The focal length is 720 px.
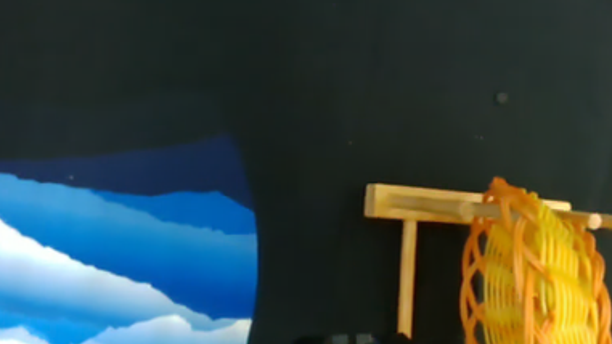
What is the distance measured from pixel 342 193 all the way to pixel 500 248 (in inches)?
4.43

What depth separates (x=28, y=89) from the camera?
409mm

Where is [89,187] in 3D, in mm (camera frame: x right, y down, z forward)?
(-121, 8, 419)

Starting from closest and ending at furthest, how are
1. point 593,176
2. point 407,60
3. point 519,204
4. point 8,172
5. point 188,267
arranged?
point 519,204 < point 8,172 < point 188,267 < point 407,60 < point 593,176

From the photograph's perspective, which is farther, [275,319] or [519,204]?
[275,319]

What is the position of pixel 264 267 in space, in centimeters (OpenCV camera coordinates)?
(-2.6, 5.9, 45.3)

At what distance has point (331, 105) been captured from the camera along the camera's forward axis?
1.538 ft

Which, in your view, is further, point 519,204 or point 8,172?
point 8,172

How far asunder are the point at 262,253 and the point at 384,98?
0.13 m

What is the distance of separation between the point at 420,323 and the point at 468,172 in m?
0.11

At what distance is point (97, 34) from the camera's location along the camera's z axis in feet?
1.38

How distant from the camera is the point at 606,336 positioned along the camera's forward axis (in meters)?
0.32

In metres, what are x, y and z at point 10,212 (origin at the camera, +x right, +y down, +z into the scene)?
(-0.159, 0.022, 0.405)

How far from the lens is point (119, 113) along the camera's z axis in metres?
0.42

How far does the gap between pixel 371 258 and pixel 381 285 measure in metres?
0.02

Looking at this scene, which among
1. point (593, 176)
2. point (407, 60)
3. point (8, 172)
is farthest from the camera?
point (593, 176)

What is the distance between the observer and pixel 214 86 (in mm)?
443

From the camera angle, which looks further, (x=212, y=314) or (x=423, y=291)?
(x=423, y=291)

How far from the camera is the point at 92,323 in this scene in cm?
41.9

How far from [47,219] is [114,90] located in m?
0.08

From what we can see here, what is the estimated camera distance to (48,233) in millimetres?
412

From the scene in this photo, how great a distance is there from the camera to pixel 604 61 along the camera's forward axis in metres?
0.55

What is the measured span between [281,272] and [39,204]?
14.5 centimetres
